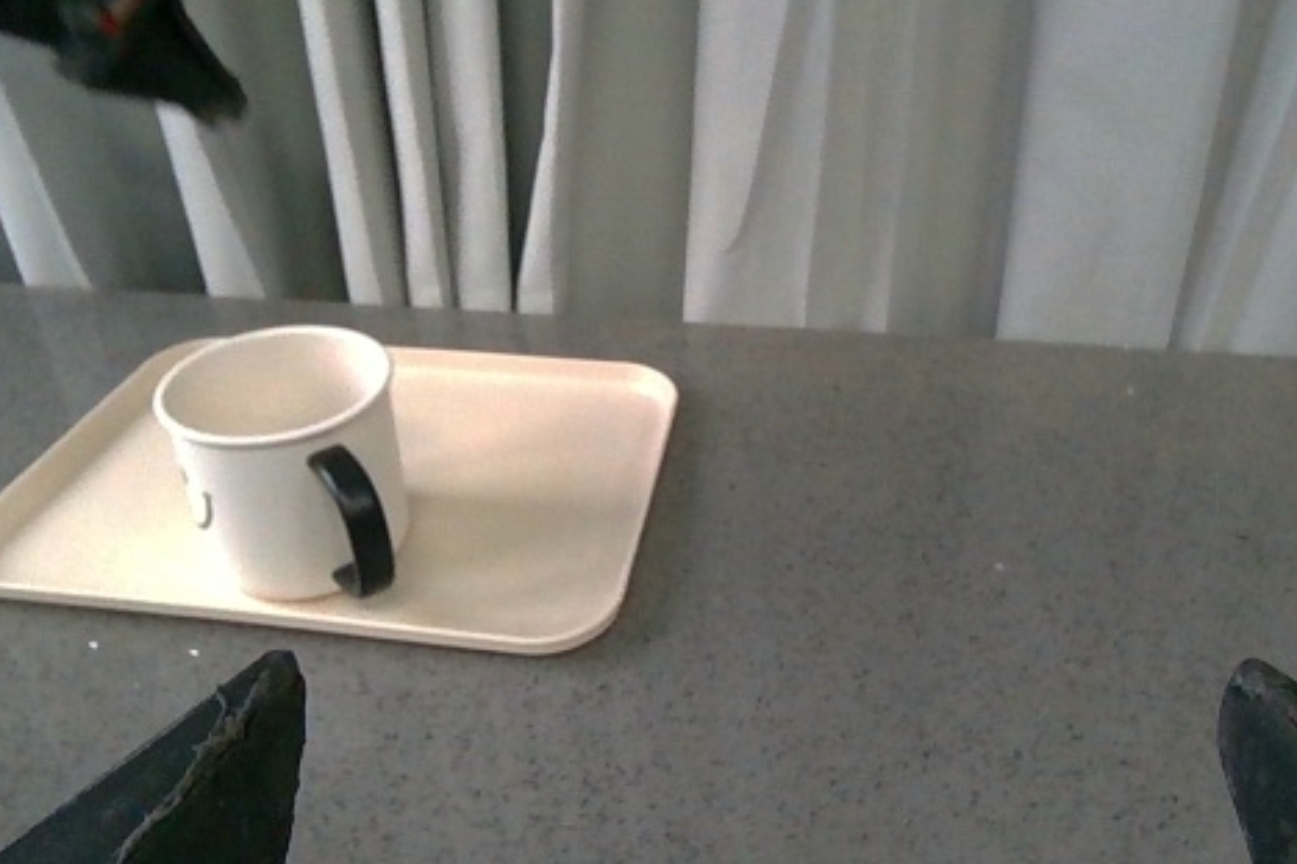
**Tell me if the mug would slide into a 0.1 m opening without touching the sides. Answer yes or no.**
yes

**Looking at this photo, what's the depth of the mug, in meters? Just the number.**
0.42

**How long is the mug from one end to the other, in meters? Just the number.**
0.12

